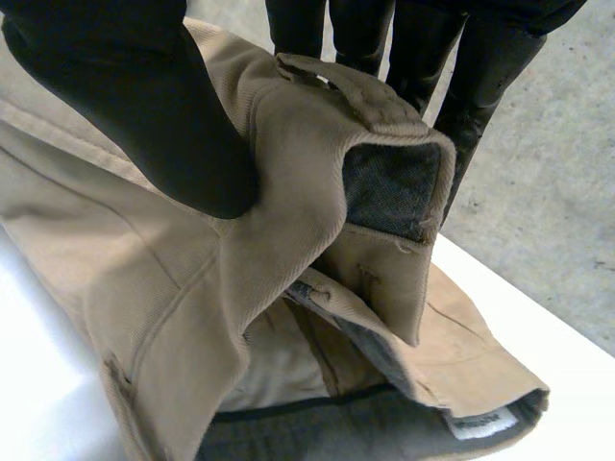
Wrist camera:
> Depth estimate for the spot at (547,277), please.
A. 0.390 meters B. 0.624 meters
B
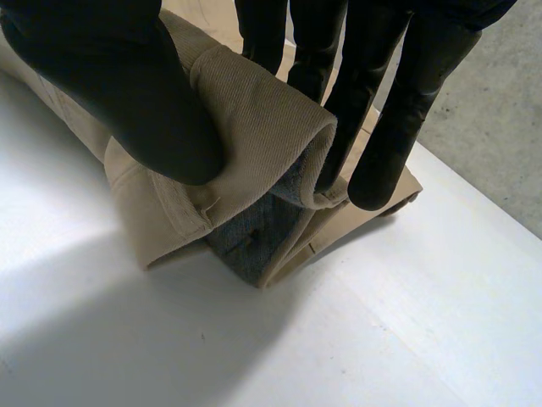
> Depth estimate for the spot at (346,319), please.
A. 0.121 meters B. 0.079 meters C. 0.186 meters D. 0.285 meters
C
